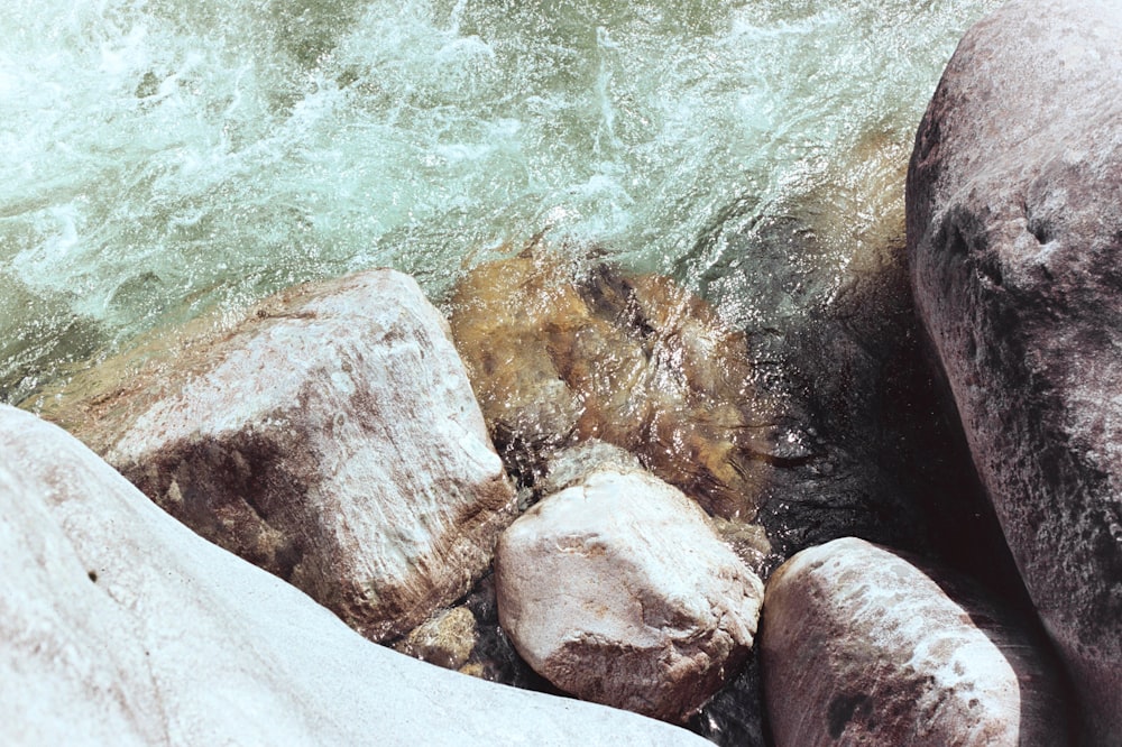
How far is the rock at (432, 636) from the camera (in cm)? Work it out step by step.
Endpoints: (393, 645), (476, 645)
Physical size ≈ 32.6 cm
Size in pixels = 476 - 393 = 83 px
Focal length ≈ 820 px
Distance = focal length * physical size / size in pixels = 820 * 32.6 / 83 = 322.1 cm
